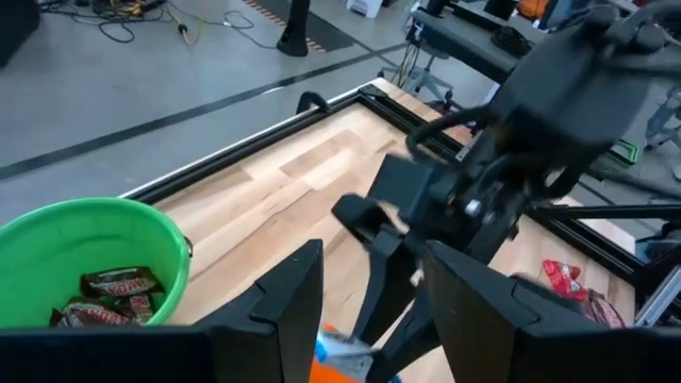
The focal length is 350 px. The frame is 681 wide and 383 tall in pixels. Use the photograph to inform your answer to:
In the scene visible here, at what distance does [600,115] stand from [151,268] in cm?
42.8

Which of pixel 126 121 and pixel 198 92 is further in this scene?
pixel 198 92

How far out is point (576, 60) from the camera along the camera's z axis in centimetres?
17.4

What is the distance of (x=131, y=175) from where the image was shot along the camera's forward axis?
1.57 metres

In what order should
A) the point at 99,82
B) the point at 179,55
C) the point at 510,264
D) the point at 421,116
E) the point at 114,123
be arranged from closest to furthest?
the point at 510,264
the point at 421,116
the point at 114,123
the point at 99,82
the point at 179,55

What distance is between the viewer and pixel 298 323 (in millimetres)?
70

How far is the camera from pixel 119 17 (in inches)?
95.91

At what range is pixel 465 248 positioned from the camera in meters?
0.21

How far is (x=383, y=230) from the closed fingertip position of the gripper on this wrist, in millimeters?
150

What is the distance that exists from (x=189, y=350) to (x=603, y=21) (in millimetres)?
230

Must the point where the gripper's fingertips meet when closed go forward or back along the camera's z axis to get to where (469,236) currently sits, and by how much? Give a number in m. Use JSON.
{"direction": "forward", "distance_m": 0.100}

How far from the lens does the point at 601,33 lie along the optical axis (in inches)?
6.92

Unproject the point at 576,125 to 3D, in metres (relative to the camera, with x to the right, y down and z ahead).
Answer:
(0.113, -0.034, 0.166)

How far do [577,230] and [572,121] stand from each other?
0.71 metres

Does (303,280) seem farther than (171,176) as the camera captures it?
No

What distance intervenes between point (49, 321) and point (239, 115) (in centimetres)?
186.8

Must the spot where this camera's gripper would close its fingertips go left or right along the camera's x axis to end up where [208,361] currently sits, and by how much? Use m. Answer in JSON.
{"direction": "left", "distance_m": 0.024}

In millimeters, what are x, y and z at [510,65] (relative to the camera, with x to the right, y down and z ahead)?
(470, -365, 965)

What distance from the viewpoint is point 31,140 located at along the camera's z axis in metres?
1.54

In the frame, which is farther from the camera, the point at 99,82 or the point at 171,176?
the point at 99,82

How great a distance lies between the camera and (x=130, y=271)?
0.39 m

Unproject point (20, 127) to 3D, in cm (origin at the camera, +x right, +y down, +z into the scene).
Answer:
(-149.5, -31.3, 157.9)

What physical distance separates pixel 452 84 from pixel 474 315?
322.8cm

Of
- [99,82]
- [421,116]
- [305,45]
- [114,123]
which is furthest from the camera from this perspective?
[305,45]

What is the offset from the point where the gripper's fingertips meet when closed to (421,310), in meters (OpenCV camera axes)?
(0.038, 0.052, 0.101)

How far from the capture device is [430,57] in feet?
9.81

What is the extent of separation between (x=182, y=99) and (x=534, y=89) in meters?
2.20
